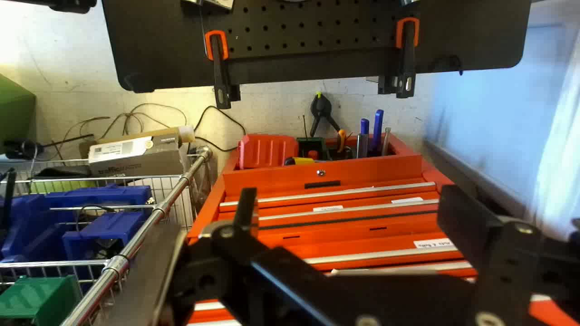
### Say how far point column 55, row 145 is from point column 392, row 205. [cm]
About 134.9 cm

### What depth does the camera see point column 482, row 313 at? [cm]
About 7.0 cm

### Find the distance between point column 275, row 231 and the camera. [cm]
About 71.9 cm

